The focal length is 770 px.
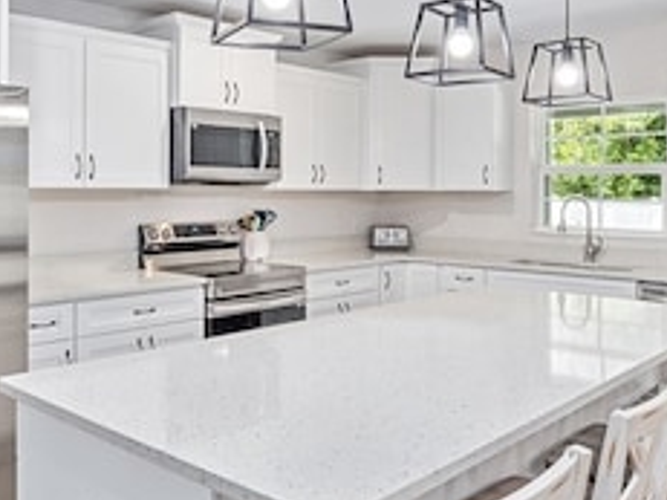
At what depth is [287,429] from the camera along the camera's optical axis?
61.7 inches

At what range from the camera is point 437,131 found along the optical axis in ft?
18.1

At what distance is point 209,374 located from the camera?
1.98 metres

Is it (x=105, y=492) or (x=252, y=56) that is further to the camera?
(x=252, y=56)

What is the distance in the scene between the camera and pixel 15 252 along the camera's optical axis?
290 cm

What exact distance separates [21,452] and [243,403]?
1.92 feet

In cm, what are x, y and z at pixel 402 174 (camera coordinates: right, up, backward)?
(47, 56, -554)

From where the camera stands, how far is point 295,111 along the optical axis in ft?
16.3

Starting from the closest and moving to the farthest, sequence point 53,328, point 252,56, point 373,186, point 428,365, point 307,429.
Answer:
point 307,429 → point 428,365 → point 53,328 → point 252,56 → point 373,186

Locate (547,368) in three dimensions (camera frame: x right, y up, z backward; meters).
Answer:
(0.55, -0.30, -2.14)

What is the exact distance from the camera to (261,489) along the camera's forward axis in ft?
4.15

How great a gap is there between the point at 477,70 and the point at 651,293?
2.31m

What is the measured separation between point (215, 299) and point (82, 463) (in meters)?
2.34

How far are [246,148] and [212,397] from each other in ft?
9.27

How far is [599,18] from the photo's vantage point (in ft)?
15.7

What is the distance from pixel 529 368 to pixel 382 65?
3.69m

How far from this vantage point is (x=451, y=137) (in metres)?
5.46

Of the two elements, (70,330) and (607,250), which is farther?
(607,250)

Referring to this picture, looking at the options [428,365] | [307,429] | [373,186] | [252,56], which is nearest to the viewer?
[307,429]

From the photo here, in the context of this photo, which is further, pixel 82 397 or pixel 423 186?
pixel 423 186

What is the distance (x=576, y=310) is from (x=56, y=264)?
262 cm

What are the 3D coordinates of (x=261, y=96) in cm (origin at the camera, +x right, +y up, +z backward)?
(-46, 94, -458)

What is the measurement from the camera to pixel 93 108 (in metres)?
3.75
